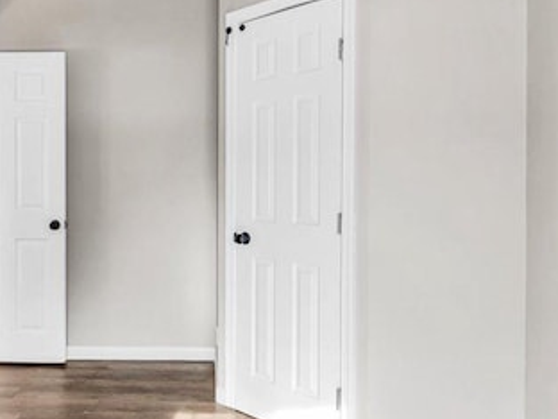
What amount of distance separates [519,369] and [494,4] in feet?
5.19

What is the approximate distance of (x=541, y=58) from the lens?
2.88 m

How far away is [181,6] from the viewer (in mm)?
4268

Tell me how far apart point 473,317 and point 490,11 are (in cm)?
133

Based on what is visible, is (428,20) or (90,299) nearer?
(428,20)

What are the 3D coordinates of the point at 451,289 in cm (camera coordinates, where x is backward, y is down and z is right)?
(-301, 34, 73)

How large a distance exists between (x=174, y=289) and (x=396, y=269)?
185 cm

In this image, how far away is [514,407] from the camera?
10.1ft

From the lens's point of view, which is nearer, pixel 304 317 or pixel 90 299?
pixel 304 317

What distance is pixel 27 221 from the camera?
4.12m

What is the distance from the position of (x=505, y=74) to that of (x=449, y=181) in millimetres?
521

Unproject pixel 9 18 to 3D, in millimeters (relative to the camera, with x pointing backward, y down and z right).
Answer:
(-4158, -1278, -1799)

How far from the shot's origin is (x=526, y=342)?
3.04 metres

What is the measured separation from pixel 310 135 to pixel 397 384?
118 cm

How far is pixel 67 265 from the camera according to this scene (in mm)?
4294

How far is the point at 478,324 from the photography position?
3.03 metres

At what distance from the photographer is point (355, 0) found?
2.99 m

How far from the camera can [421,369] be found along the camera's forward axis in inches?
119

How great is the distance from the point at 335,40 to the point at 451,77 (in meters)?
0.53

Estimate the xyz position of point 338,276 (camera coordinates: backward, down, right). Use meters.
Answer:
(-3.10, 0.30, 0.26)

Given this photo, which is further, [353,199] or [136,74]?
[136,74]
